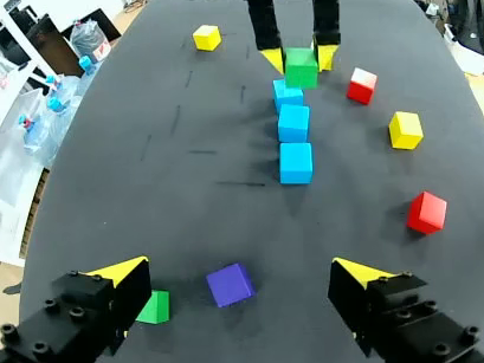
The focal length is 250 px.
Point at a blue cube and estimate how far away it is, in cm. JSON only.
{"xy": [296, 168], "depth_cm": 22.3}
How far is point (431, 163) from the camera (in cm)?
22.8
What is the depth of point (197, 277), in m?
0.223
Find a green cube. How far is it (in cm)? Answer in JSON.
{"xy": [154, 312], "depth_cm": 18.6}
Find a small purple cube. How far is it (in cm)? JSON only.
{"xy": [231, 286], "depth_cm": 18.8}
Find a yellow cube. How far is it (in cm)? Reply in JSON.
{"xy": [407, 135], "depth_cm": 21.9}
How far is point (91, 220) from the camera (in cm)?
26.9
